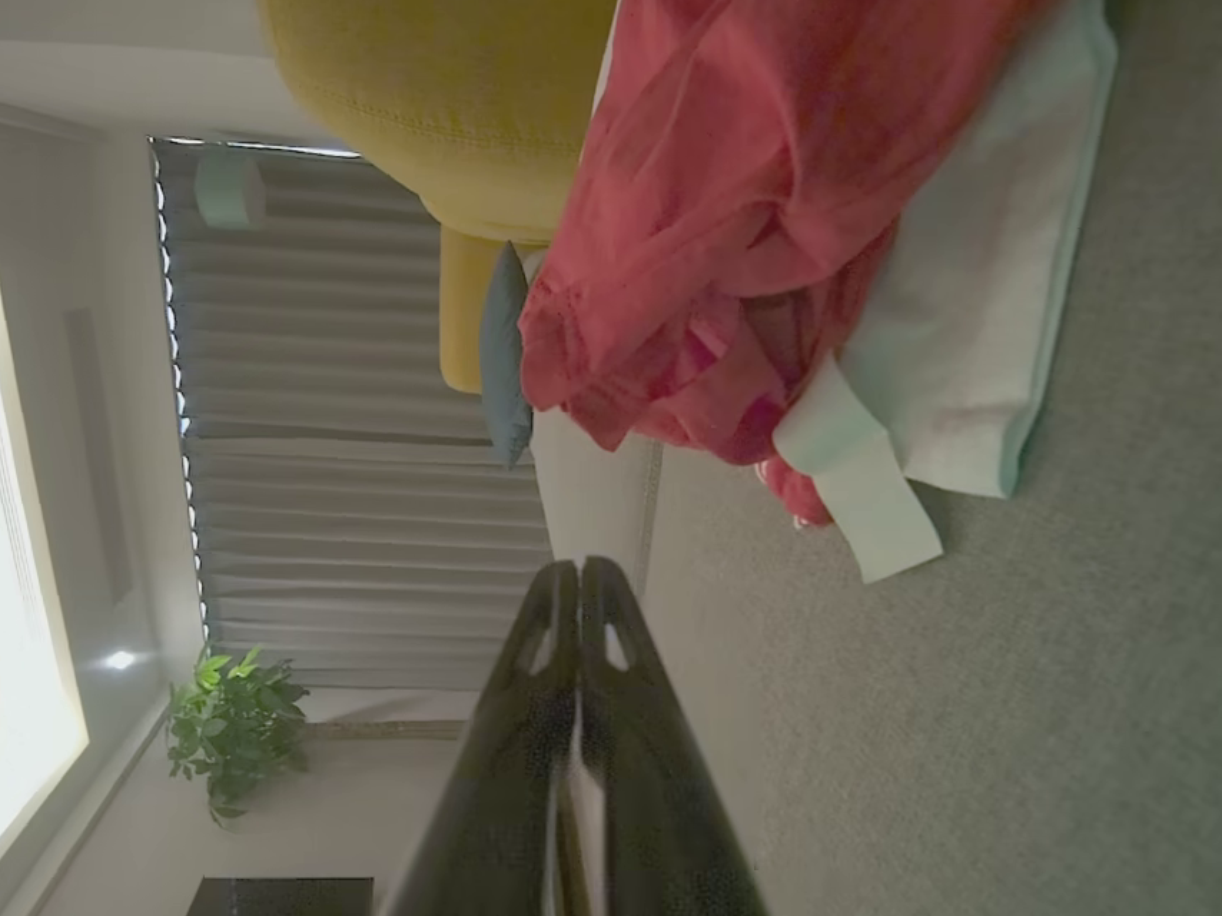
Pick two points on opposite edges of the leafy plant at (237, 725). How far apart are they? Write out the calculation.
Real span: about 76.2 cm
Endpoints: (236, 816), (239, 662)
Span in pixels = sqrt((239 - 236)^2 + (816 - 662)^2) = 154 px
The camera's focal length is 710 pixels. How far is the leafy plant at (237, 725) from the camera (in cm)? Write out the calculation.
Depth = focal length * real span / span in pixels = 710 * 76.2 / 154 = 351.3 cm
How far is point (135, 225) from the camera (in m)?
3.41
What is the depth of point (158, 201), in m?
3.40
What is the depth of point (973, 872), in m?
0.16
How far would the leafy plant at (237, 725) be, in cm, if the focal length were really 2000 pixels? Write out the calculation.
Depth = focal length * real span / span in pixels = 2000 * 76.2 / 154 = 989.6 cm
